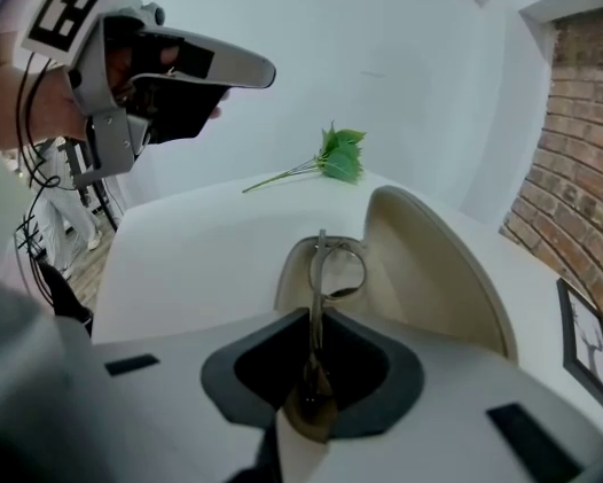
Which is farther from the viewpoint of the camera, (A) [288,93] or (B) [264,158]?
(B) [264,158]

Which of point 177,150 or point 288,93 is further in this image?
point 177,150

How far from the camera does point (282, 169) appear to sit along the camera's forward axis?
70.1 centimetres

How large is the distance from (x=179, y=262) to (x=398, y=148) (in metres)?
0.697

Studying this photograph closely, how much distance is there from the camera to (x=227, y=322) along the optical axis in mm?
148

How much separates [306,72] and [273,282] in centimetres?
68.7

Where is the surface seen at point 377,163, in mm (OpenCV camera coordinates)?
(287, -292, 573)

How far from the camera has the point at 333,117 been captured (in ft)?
1.707

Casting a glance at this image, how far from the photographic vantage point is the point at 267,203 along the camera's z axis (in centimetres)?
29.9

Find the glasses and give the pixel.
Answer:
[330, 270]

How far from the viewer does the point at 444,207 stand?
12.42 inches

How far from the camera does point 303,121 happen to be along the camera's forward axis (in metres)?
0.557

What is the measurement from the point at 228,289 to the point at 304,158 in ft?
2.021

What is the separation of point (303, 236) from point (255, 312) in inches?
4.61

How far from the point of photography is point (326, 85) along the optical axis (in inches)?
18.00

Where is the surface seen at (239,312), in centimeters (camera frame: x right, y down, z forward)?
(-5.9, 6.8, 15.6)

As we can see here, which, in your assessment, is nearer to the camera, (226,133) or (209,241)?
(209,241)

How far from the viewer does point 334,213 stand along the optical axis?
282 millimetres
